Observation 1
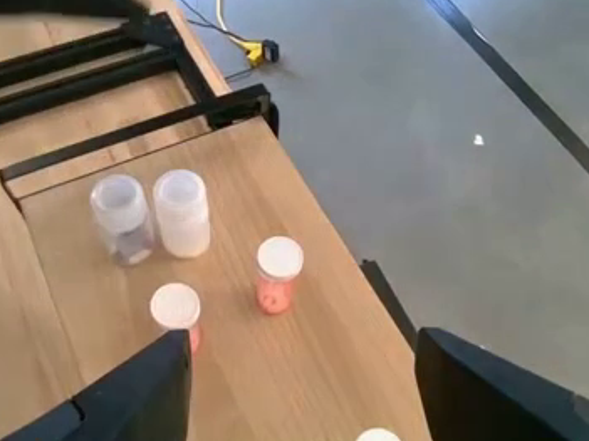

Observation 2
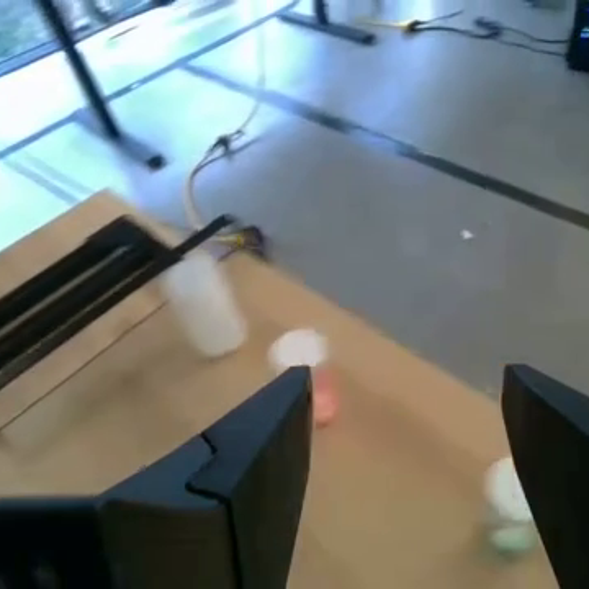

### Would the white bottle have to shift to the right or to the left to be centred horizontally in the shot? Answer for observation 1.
Right

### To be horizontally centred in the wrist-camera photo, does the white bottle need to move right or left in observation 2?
Right

